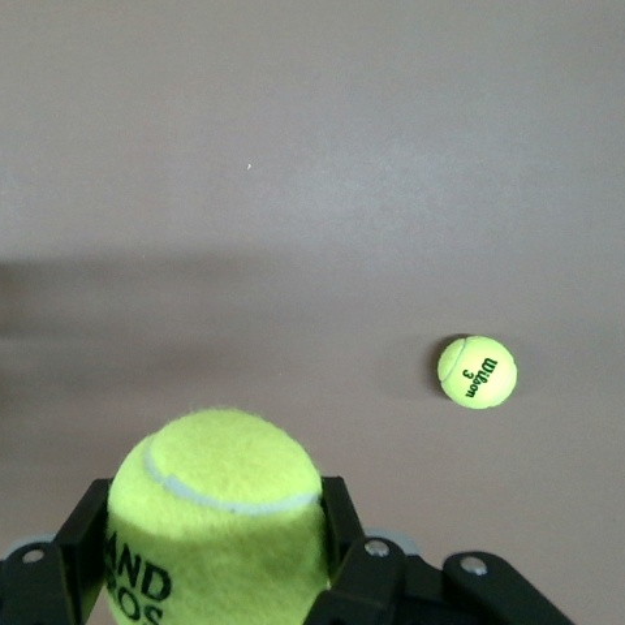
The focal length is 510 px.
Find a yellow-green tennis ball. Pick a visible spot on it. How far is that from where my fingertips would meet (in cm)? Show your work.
Where the fingertips would meet: pixel (218, 497), depth ~ 16.4 cm
Yellow-green tennis ball: pixel (215, 514), depth ~ 11.5 cm
Ahead = object depth - fingertip depth = 11.5 - 16.4 = -4.9 cm
Right of the fingertips ~ 0.3 cm
Down from the fingertips ~ -1.4 cm
Distance = sqrt(ahead**2 + right**2 + down**2) = sqrt((-4.9)**2 + 0.3**2 + (-1.4)**2) = 5.1 cm
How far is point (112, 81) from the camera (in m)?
0.47
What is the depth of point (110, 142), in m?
0.48
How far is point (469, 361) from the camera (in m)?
0.45
